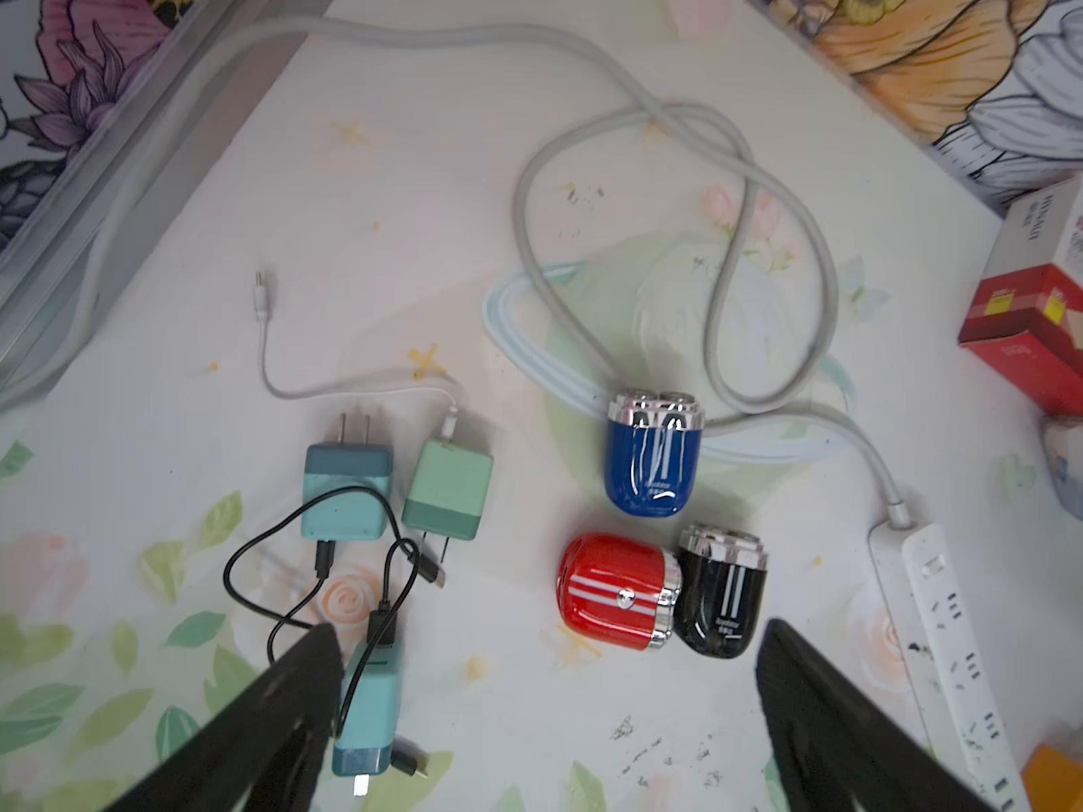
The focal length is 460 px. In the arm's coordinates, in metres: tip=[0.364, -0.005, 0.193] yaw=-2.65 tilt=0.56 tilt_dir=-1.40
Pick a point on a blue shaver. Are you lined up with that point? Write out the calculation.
Blue shaver: at (656, 424)
Where the gripper would land: (496, 501)
Error right in the picture ≈ 0.087 m
Error up in the picture ≈ 0.044 m
Picture right, in the arm's axes = (cos(yaw), sin(yaw)) = (cos(-2.65), sin(-2.65)) = (-0.882, -0.472)
Picture up, in the arm's axes = (-sin(yaw), cos(yaw)) = (0.472, -0.882)
Move = error right × picture right + error up × picture up = 0.087 × (-0.882, -0.472) + 0.044 × (0.472, -0.882) = (-0.056, -0.080) m
New position = tip + move = (0.364, -0.005) + (-0.056, -0.080) = (0.308, -0.085) m
Length of the move = √((-0.056)² + (-0.080)²) = 0.098 m
Lined up (within 0.02 m)? 0.098 ≥ 0.02, so no
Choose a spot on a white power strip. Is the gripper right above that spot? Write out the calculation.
White power strip: at (914, 565)
Where the gripper would land: (496, 501)
Error right in the picture ≈ 0.280 m
Error up in the picture ≈ -0.047 m
Picture right, in the arm's axes = (cos(yaw), sin(yaw)) = (cos(-2.65), sin(-2.65)) = (-0.882, -0.472)
Picture up, in the arm's axes = (-sin(yaw), cos(yaw)) = (0.472, -0.882)
Move = error right × picture right + error up × picture up = 0.280 × (-0.882, -0.472) + (-0.047) × (0.472, -0.882) = (-0.269, -0.091) m
New position = tip + move = (0.364, -0.005) + (-0.269, -0.091) = (0.095, -0.096) m
Length of the move = √((-0.269)² + (-0.091)²) = 0.284 m
Lined up (within 0.02 m)? 0.284 ≥ 0.02, so no
